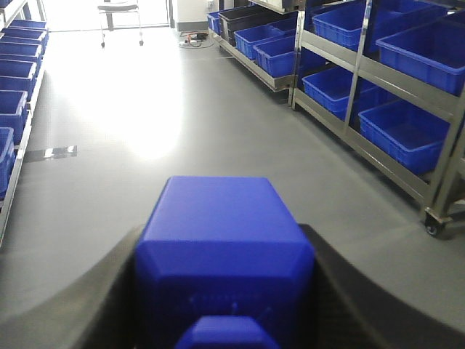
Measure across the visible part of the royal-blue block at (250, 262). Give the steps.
Physical span ≈ 4.5 cm
Opposite edges: (134, 262), (314, 262)
Span in the image = 314 − 134 = 180 px
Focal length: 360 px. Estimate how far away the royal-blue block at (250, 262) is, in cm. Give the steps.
Depth = focal length × physical span ÷ span in the image = 360 × 4.5 ÷ 180 = 9.0 cm
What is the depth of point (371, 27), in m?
1.786
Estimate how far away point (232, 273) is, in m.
0.082
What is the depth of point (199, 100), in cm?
282.8
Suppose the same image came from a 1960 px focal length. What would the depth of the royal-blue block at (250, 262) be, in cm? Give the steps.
Depth = focal length × physical span ÷ span in the image = 1960 × 4.5 ÷ 180 = 49.0 cm
